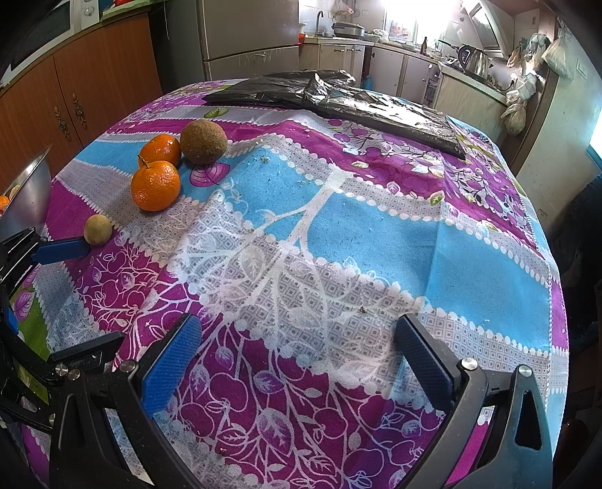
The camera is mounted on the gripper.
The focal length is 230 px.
When you look at this photo, can you tell me which of the two, pixel (289, 200) or pixel (355, 149), is positioned farther away from the camera that took it? Tell me briefly. Answer: Pixel (355, 149) is deeper.
Is pixel (330, 424) at less than 7 inches from the camera? (yes/no) Answer: yes
Depth comparison between pixel (398, 213) and pixel (145, 100): which is farther? Tell me briefly. Answer: Pixel (145, 100) is the farther one.
Estimate the distance from the camera to pixel (169, 160). (in inches) Tell me briefly. Answer: Approximately 7.1 inches.
What's the range from the camera to pixel (445, 170)? (in inches) Tell me briefly. Answer: It's about 8.0 inches away.
What's the as-the-crow-flies distance from pixel (445, 170) to pixel (330, 424)? (in inches) Tell me briefly. Answer: Just about 9.8 inches.
